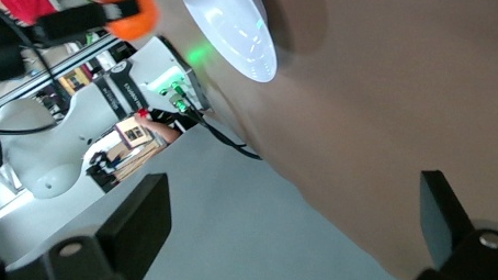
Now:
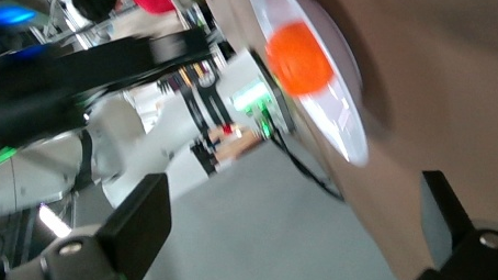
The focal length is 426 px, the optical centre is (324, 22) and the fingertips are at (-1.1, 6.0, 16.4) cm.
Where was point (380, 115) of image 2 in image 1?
[283, 43]
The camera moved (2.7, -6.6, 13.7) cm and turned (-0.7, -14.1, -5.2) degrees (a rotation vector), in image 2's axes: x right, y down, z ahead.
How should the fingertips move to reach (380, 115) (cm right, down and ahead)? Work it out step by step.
Match in image 1: (283, 43)
Lens distortion: small
Corrected for the turn = (283, 43) rotated by (0.7, 14.1, 5.2) degrees = (387, 39)
Parallax in y = 39 - 115 = -76 px
Pixels from centre = 39 - 22 = 17 px
Depth = (focal length * move down - pixels from centre * move ahead) / parallax = (426 * (-6.6) - 17 * 13.7) / (-76) = (-2811.6 - 232.9) / (-76) = -3044.5 / (-76) = 40.1 cm
Right of the camera = (x - centre x) * depth / focal length = (380 - 324) * 40.1 / 426 = 5.3 cm
Down from the camera = (y - centre y) * depth / focal length = (115 - 22) * 40.1 / 426 = 8.8 cm
Offset = (right, down, depth) - fingertips = (5.3, 8.8, 40.1) - (-1.1, 6.0, 16.4) = (6.4, 2.8, 23.7) cm
Would closing now pinch that exact spot? no
